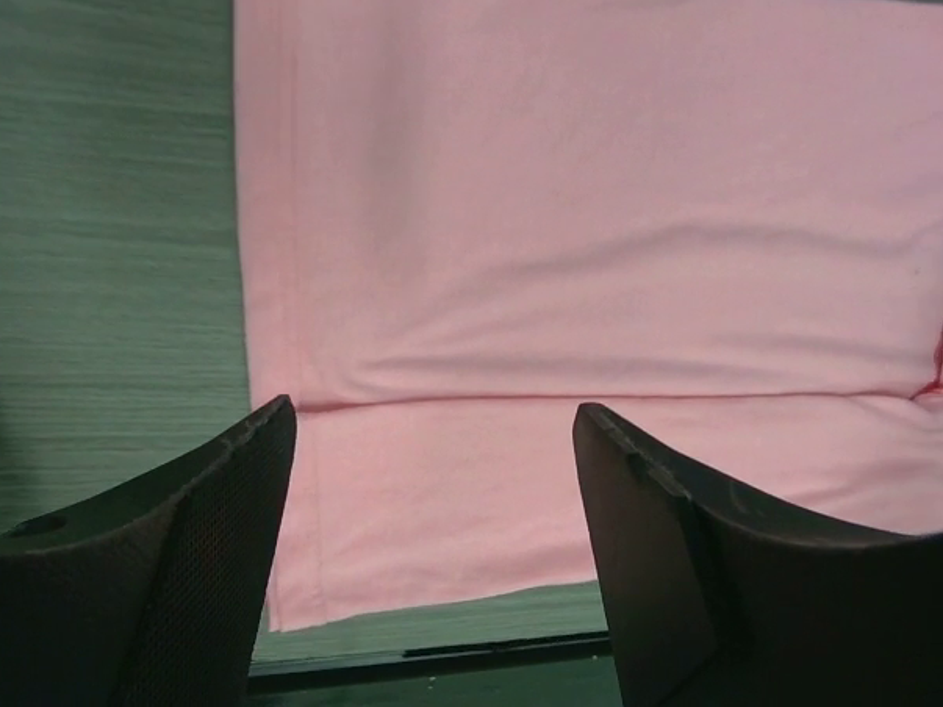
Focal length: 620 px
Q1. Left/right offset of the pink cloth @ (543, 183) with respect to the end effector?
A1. Right: 4.6 centimetres.

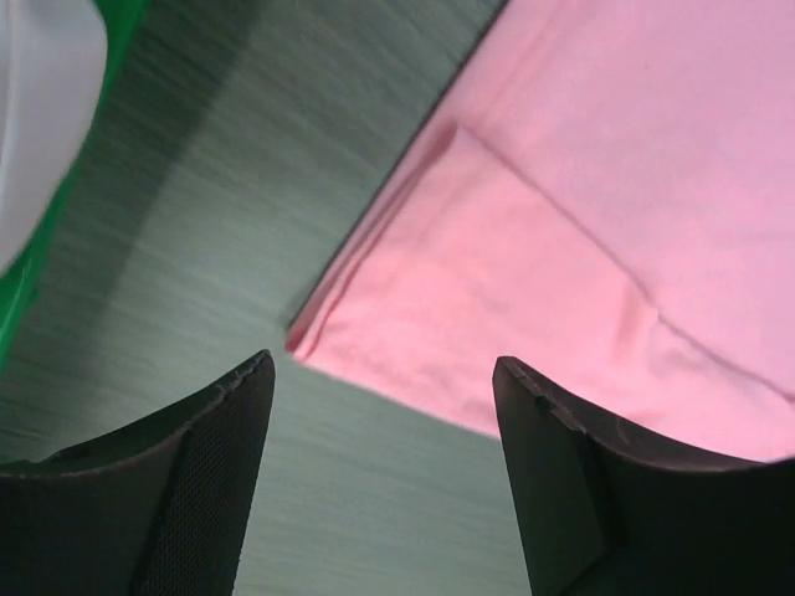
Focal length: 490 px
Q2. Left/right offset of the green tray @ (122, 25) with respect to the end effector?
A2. Left: 7.4 centimetres.

